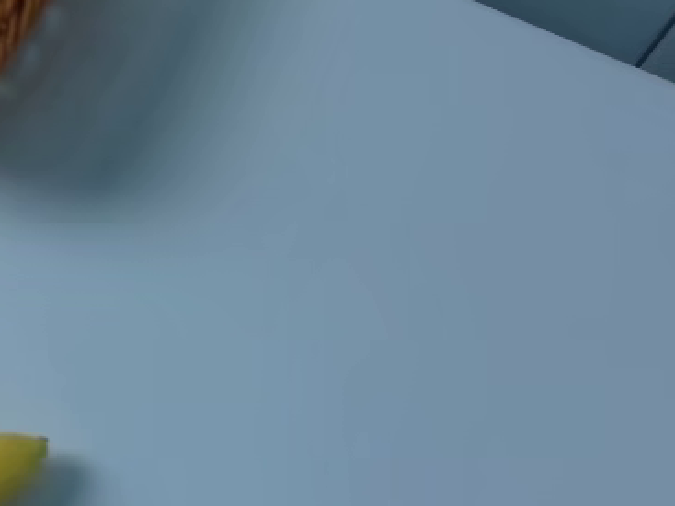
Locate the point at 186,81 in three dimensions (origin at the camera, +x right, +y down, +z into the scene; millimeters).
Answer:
(-78, -88, 582)

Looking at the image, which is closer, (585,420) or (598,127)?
(585,420)

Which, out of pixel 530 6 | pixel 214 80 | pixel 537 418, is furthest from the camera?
pixel 530 6

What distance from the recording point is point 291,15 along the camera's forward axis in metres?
0.615

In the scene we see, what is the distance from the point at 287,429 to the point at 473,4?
0.280 metres

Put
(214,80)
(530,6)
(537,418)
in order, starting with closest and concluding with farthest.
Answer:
(537,418) < (214,80) < (530,6)

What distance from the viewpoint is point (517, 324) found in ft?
1.839

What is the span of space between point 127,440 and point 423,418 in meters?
0.139

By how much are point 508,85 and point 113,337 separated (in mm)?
264

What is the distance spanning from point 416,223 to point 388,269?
0.032 metres

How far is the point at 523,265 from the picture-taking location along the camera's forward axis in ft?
1.891

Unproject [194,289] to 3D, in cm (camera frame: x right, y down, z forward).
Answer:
(-6.9, 1.8, 53.2)

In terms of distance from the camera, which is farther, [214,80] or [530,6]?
[530,6]

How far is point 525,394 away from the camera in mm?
544

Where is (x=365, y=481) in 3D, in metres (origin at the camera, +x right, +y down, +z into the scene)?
(0.013, 0.106, 0.508)

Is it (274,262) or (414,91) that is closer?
(274,262)

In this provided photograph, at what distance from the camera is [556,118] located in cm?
62.2

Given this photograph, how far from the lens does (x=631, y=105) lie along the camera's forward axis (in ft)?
2.091

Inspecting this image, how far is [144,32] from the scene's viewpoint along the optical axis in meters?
0.590

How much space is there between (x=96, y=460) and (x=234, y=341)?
0.278 ft

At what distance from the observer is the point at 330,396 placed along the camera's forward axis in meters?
0.522

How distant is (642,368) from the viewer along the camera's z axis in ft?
1.850

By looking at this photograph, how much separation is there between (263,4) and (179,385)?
22.4 centimetres
